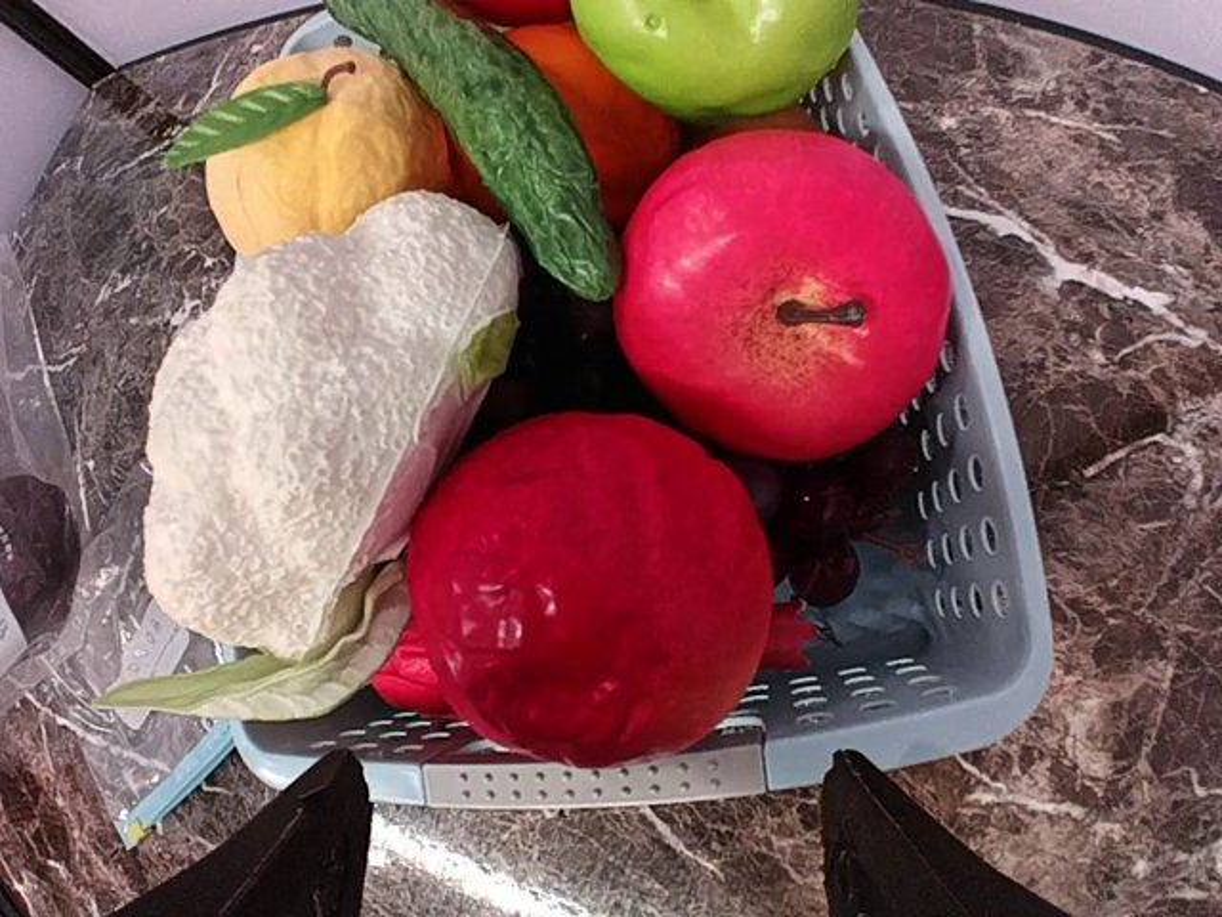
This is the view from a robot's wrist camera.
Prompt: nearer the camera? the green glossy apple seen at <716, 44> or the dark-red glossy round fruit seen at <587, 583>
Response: the dark-red glossy round fruit

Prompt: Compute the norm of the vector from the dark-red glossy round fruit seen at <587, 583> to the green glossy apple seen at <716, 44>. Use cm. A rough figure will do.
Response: 12 cm

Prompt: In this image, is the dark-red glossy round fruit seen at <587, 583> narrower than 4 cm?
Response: no

